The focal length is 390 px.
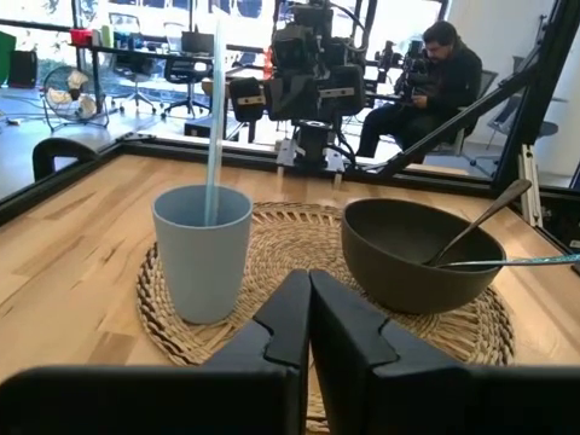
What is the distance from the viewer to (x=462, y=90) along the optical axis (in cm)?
237.9

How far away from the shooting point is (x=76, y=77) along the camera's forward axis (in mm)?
3850

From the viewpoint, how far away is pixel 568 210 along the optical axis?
0.737 metres

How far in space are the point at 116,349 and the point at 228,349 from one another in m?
0.282

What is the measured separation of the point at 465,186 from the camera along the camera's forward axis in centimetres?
74.2

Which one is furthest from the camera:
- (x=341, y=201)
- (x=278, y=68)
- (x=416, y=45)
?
(x=416, y=45)

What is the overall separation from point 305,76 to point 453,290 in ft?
1.115

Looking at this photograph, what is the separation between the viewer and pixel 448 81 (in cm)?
234.9

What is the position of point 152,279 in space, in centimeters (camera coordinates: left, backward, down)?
(13.6, -38.1, 6.2)

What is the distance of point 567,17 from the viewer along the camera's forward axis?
24.12 inches

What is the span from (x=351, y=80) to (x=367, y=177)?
248 millimetres

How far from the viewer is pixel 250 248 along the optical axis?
18.10 inches

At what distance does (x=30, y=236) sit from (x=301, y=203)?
1.185 feet

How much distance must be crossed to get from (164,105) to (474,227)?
13.352ft

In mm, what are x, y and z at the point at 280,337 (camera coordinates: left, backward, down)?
(2, -67, 21)

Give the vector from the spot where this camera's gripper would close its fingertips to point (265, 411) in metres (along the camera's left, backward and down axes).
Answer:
(0.008, 0.074, -0.002)

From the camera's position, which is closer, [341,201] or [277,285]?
[277,285]

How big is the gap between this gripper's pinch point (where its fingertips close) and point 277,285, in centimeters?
29.4

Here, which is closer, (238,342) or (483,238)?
(238,342)

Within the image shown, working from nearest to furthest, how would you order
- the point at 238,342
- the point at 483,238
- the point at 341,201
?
1. the point at 238,342
2. the point at 483,238
3. the point at 341,201

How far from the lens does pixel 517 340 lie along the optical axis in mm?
369

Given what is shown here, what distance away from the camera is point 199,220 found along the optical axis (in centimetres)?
34.3

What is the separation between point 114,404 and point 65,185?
24.73 inches

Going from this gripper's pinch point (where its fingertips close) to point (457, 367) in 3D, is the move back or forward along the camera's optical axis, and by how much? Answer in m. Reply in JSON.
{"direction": "back", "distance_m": 0.072}

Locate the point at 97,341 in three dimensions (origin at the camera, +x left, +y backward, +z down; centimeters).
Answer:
(15.5, -30.6, 10.0)

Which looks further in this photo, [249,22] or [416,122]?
[249,22]

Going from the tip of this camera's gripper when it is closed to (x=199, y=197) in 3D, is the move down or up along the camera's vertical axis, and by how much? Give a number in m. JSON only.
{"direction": "up", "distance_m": 0.038}
